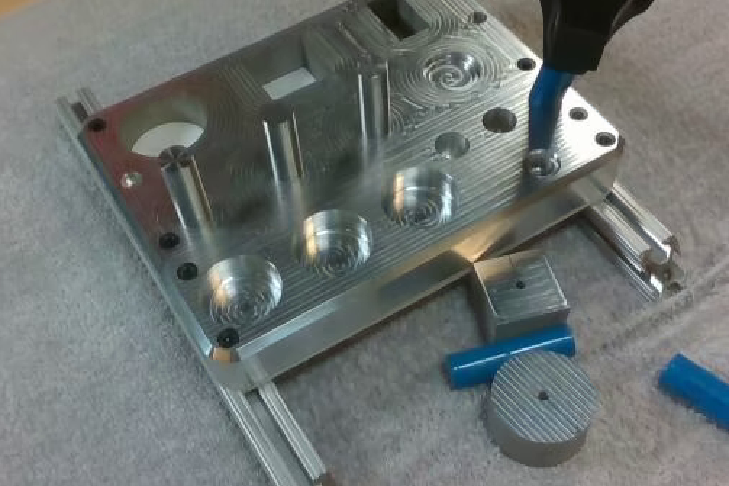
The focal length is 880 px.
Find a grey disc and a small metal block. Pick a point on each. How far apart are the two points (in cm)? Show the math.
Grey disc: at (542, 398), depth ~ 42.6 cm
Small metal block: at (519, 298), depth ~ 45.0 cm
Difference in the image plane ~ 4.9 cm
Depth difference = 45.0 - 42.6 = 2.4 cm
Distance = sqrt(difference in the image plane**2 + depth difference**2) = sqrt(4.9**2 + 2.4**2) = 5.5 cm
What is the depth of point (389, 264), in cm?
43.3
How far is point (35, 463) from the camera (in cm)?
44.9
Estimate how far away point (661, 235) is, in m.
0.47
